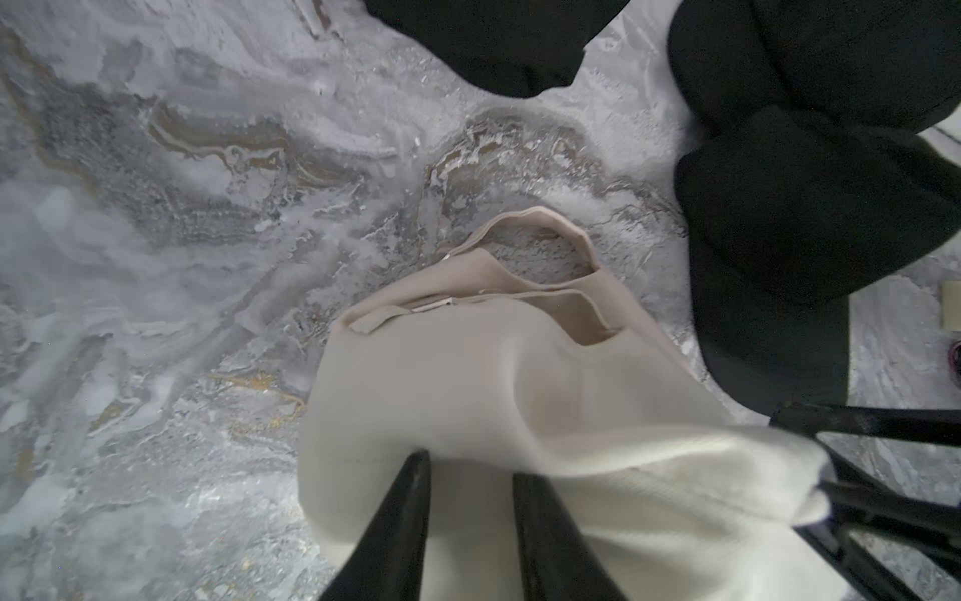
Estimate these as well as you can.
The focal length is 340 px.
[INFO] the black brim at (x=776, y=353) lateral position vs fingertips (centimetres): right 22.4
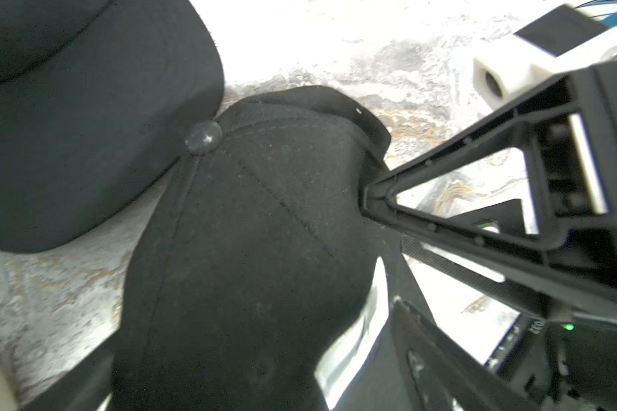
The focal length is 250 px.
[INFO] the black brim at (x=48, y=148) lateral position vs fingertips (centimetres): left 11.9
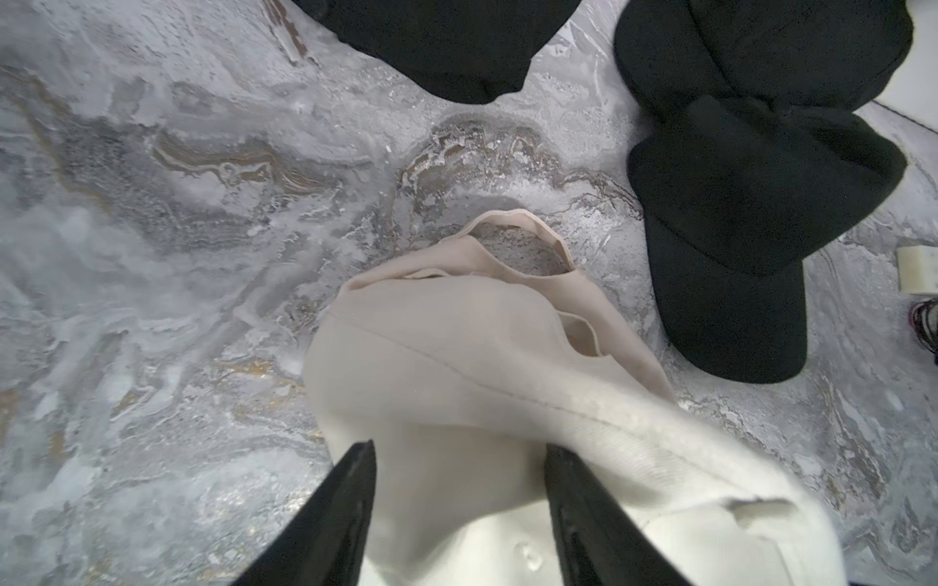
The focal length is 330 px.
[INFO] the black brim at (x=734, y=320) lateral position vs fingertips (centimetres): right 21.6
